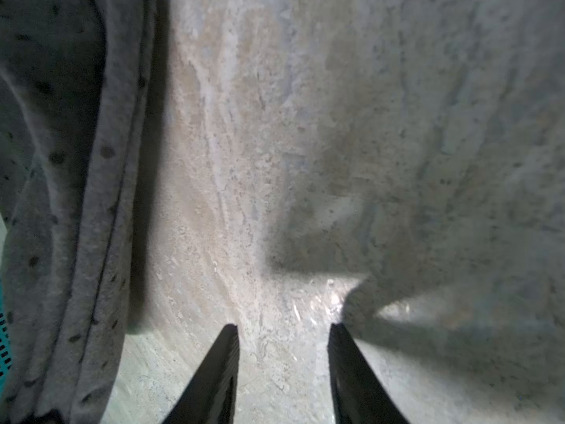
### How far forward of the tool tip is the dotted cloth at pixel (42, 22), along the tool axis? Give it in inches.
About 2.4 inches.

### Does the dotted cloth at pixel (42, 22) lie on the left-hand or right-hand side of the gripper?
Left.

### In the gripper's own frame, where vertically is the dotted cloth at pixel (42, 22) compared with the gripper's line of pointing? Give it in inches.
3.8 inches up.

